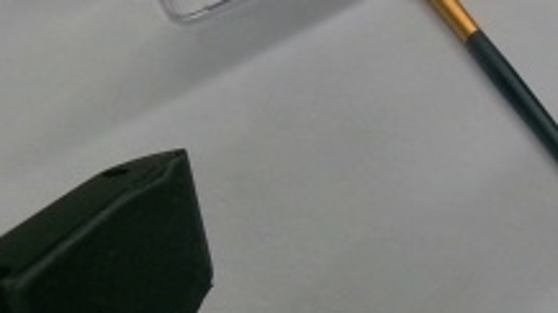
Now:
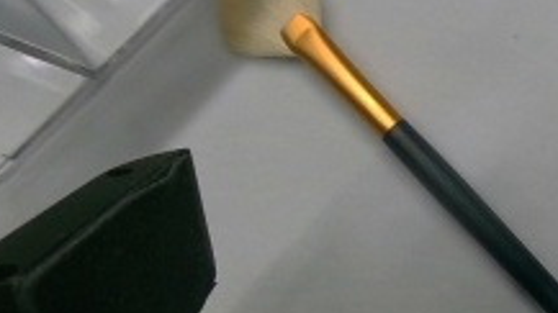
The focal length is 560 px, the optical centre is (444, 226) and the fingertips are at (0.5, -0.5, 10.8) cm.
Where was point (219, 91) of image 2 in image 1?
[362, 0]
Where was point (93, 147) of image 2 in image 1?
[264, 19]
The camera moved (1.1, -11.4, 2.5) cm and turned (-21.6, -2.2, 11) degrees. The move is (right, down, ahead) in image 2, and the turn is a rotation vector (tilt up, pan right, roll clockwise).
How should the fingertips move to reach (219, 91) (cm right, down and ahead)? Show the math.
Match in image 1: (362, 0)
Lens distortion: small
With the camera's turn undone = (362, 0) rotated by (21.6, 2.2, -11) degrees = (289, -276)
Parallax in y = -276 - 91 = -367 px
Pixels from centre = -276 - 226 = -502 px
Depth = (focal length * move down - pixels from centre * move ahead) / parallax = (560 * (-11.4) - (-502) * 2.5) / (-367) = (-6384 - (-1255)) / (-367) = -5129 / (-367) = 14.0 cm
Right of the camera = (x - centre x) * depth / focal length = (219 - 444) * 14.0 / 560 = -5.6 cm
Down from the camera = (y - centre y) * depth / focal length = (91 - 226) * 14.0 / 560 = -3.4 cm
Offset = (right, down, depth) - fingertips = (-5.6, -3.4, 14.0) - (0.5, -0.5, 10.8) = (-6.1, -2.9, 3.2) cm
Would the fingertips close on that exact spot? no
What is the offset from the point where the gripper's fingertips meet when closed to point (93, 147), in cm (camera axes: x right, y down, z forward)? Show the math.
Match in image 1: (264, 19)
Lens distortion: small
With the camera's turn undone = (264, 19) rotated by (21.6, 2.2, -11) degrees = (181, -218)
Parallax in y = -218 - 147 = -365 px
Pixels from centre = -218 - 226 = -444 px
Depth = (focal length * move down - pixels from centre * move ahead) / parallax = (560 * (-11.4) - (-444) * 2.5) / (-365) = (-6384 - (-1110)) / (-365) = -5274 / (-365) = 14.4 cm
Right of the camera = (x - centre x) * depth / focal length = (93 - 444) * 14.4 / 560 = -9.0 cm
Down from the camera = (y - centre y) * depth / focal length = (147 - 226) * 14.4 / 560 = -2.0 cm
Offset = (right, down, depth) - fingertips = (-9.0, -2.0, 14.4) - (0.5, -0.5, 10.8) = (-9.5, -1.5, 3.6) cm
Would the fingertips close on that exact spot? no
